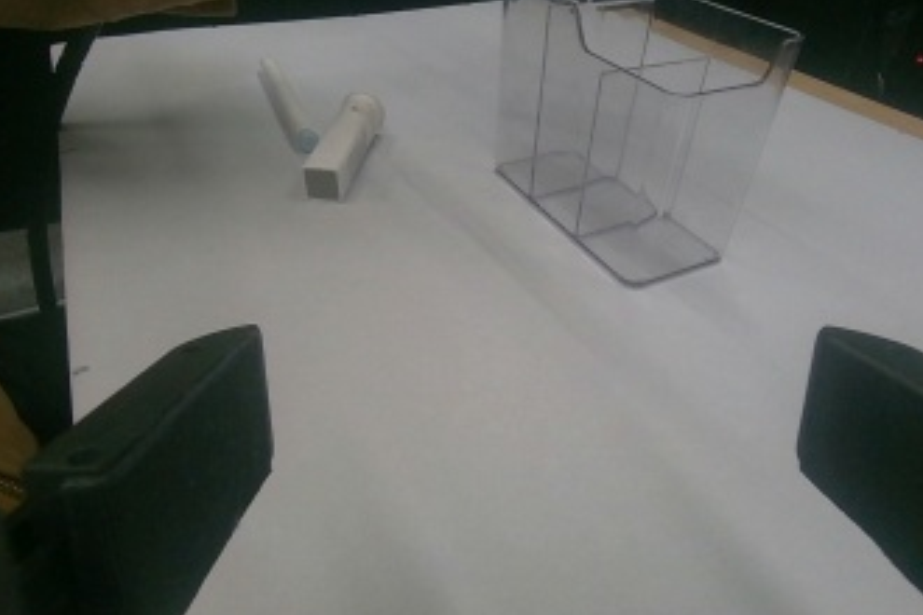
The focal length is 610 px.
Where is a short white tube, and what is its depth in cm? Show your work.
Position in the image: (337, 160)
Edge pixels: (323, 136), (363, 158)
Apparent span = √((363 − 323)² + (158 − 136)²) = 46 px
Real span ≈ 2.3 cm
Depth = focal length × real span ÷ apparent span = 610 × 2.3 ÷ 46 = 30.5 cm
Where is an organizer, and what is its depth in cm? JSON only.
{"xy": [627, 149], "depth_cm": 24.1}
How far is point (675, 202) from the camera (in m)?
0.248
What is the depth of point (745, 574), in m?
0.170
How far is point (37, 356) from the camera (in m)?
0.349
